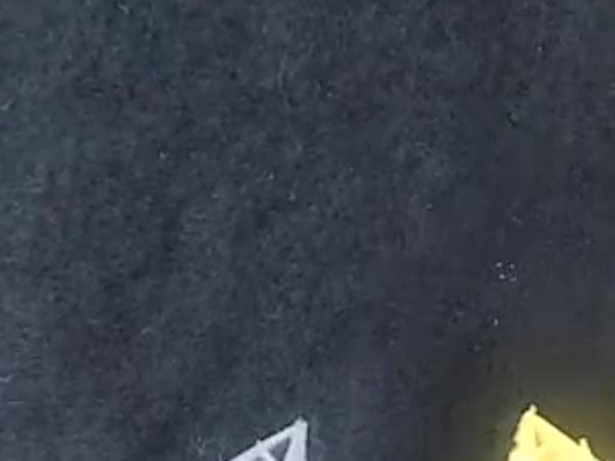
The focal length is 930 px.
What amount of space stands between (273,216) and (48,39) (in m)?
0.05

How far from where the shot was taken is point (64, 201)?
16.8cm

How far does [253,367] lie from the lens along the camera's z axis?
0.16 m

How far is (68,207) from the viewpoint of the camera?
0.17 metres

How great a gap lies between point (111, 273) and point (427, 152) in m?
0.06

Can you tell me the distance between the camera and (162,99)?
0.17m

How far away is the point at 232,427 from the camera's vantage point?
16.0 cm

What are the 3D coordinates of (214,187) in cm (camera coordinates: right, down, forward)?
(-1.6, -0.7, 16.6)

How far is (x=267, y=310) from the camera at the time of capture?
0.16 metres

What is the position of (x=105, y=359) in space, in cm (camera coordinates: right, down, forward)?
(-3.4, 2.2, 16.3)

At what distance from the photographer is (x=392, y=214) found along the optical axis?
0.535 ft

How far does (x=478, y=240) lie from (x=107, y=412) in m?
0.07

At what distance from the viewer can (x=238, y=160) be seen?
0.547ft

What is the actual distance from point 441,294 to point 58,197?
68 millimetres

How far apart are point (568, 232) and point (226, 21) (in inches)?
2.78

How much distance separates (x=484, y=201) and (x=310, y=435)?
51mm

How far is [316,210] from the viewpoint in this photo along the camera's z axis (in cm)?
16.4

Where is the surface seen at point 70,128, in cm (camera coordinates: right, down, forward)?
(-4.1, -1.7, 17.0)
